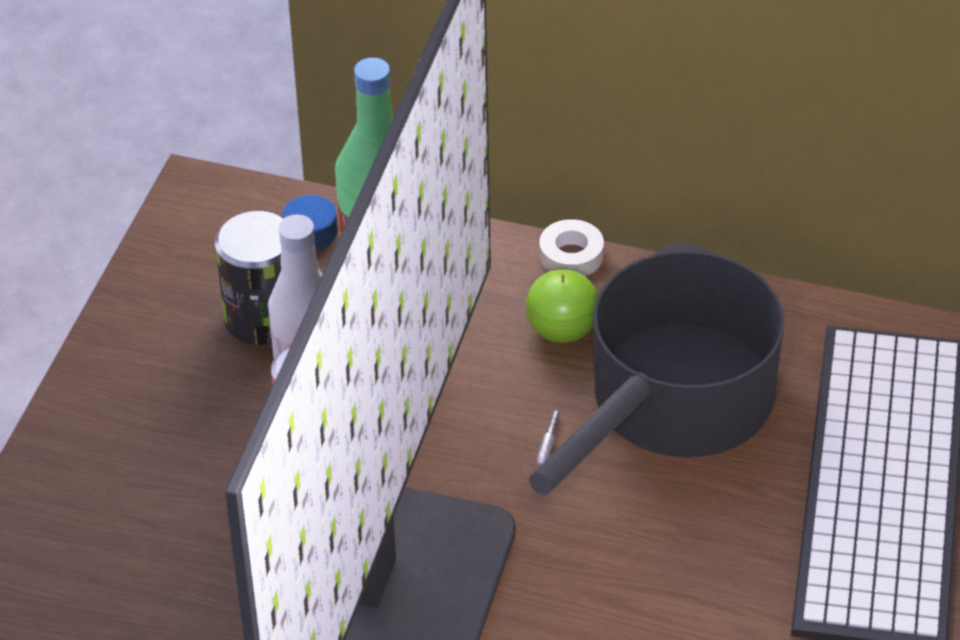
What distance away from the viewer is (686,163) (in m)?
3.01

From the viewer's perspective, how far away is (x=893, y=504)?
236.3 centimetres

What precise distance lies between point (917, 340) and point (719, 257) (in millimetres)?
204

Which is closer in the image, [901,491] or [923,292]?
[901,491]

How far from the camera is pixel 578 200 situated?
3102 mm

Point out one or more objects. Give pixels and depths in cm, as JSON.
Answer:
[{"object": "keyboard", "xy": [881, 490], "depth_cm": 237.8}]

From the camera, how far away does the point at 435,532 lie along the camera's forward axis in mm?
2359

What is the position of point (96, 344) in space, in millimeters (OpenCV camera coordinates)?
(-359, 23, 2536)

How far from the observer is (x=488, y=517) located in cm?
236.9

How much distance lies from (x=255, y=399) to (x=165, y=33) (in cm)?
189.5

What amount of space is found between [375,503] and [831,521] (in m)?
0.43

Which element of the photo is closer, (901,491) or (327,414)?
(327,414)

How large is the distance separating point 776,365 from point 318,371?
618 millimetres

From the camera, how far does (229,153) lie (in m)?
4.08

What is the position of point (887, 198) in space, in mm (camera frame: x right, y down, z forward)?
(445, -133, 2958)

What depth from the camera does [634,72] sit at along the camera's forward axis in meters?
2.94

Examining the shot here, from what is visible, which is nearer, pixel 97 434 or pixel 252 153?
pixel 97 434

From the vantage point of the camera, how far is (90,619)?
90.98 inches
